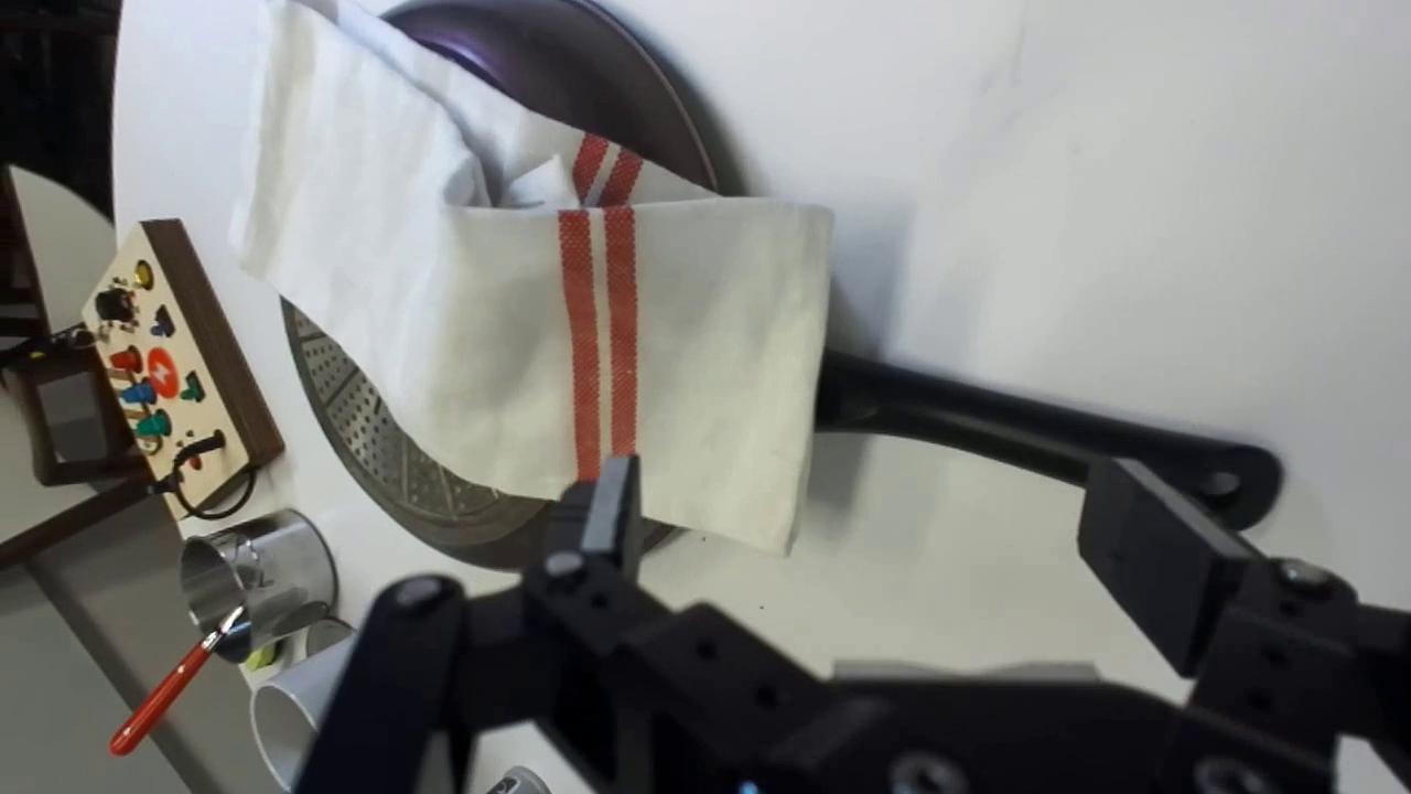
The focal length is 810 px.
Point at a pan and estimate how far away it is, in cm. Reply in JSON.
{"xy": [584, 83], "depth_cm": 35.3}
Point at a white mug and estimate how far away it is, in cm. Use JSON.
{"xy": [308, 694], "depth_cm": 47.2}
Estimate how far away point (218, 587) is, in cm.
57.5
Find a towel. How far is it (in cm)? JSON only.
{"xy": [711, 353], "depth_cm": 30.7}
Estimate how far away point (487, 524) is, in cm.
38.5
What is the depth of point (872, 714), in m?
0.080
